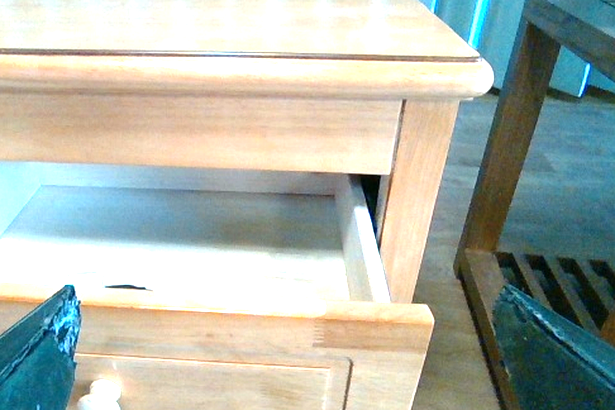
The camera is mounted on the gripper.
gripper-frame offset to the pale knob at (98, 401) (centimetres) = left: 9, then down: 18, then forward: 11
